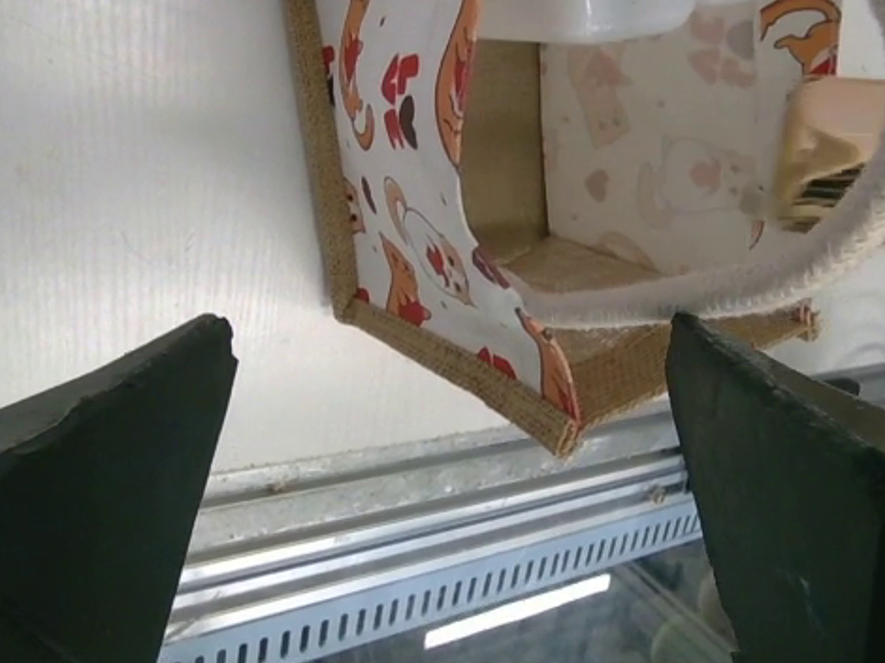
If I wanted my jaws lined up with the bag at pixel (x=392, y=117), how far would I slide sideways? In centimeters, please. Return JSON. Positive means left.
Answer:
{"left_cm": 1.9}
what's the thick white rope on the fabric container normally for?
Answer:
It serves as a handle for lifting and carrying the container.
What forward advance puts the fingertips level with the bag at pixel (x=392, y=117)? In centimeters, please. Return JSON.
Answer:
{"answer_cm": 9.4}
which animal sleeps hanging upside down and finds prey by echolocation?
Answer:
A bat
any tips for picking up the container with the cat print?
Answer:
Grip it gently by the rope handle and keep it upright so nothing inside falls out.
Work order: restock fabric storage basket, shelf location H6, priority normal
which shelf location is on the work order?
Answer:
Shelf H6
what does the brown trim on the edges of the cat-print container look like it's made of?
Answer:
It looks like a coarse woven fabric, similar to burlap.
